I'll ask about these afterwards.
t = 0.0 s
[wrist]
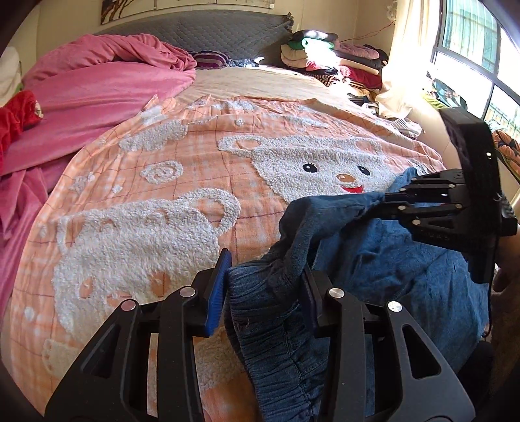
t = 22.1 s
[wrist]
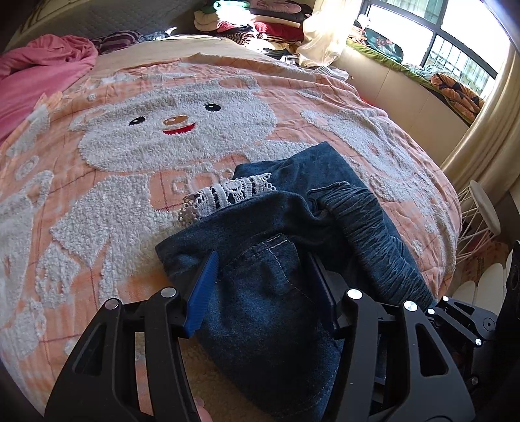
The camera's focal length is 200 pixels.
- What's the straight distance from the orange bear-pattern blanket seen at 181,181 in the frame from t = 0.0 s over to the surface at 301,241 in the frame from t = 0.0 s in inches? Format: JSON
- {"estimate_in": 8.4}
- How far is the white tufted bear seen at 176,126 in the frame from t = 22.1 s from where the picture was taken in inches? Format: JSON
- {"estimate_in": 8.8}
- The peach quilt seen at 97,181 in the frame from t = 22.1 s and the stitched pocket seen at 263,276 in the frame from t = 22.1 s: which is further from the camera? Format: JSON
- {"estimate": "peach quilt"}
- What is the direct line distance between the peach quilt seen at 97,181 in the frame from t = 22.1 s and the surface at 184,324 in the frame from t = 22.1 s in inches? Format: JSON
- {"estimate_in": 7.1}
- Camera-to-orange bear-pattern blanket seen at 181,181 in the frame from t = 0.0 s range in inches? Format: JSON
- {"estimate_in": 10.6}
